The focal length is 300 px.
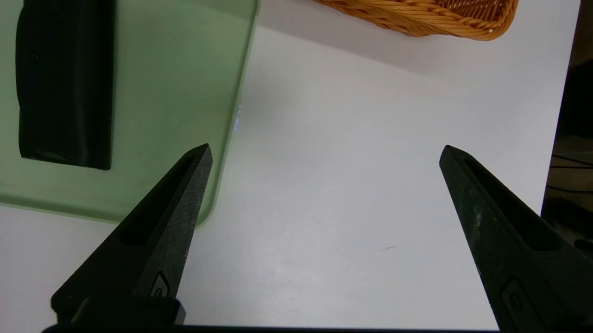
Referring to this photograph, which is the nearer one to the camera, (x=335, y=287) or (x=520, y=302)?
(x=520, y=302)

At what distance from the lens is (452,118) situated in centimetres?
36.2

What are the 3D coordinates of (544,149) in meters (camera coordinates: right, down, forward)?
(0.322, -0.025, 0.390)

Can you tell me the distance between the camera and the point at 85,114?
0.252 metres

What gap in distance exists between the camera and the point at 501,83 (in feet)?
1.240

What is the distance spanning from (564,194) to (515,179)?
1.424m

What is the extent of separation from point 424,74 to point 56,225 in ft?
1.361

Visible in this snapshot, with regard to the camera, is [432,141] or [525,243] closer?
[525,243]

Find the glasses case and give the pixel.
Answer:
[65,83]

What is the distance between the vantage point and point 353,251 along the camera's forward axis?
33.2 cm

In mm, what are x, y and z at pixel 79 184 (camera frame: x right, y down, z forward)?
(-204, 15, 277)

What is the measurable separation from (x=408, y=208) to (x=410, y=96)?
13.1 centimetres

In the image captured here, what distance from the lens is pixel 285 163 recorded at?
12.54 inches

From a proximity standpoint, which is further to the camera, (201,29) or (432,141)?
(432,141)

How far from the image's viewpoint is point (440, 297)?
35.3 centimetres

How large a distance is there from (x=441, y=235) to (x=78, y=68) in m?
0.404

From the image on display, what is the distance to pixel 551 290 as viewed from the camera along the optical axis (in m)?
0.058

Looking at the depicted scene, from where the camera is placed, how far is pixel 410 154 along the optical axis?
1.145 feet
